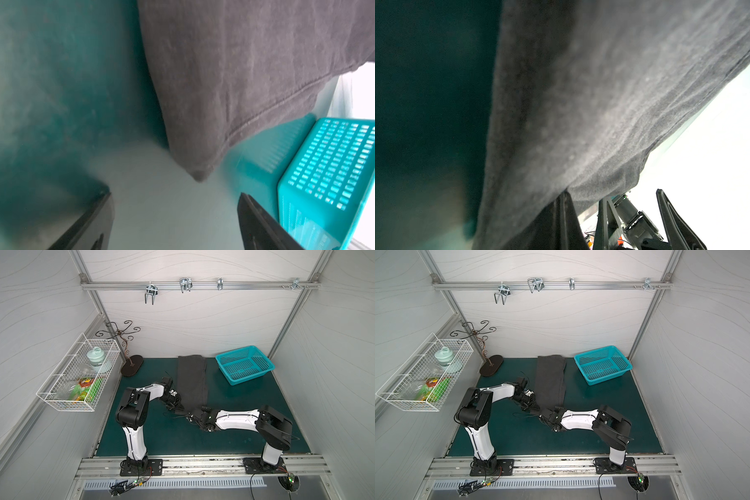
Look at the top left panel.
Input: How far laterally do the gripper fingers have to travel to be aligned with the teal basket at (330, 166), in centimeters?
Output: It's 27.5 centimeters right.
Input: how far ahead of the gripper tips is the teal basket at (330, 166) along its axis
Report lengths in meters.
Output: 0.154 meters ahead.
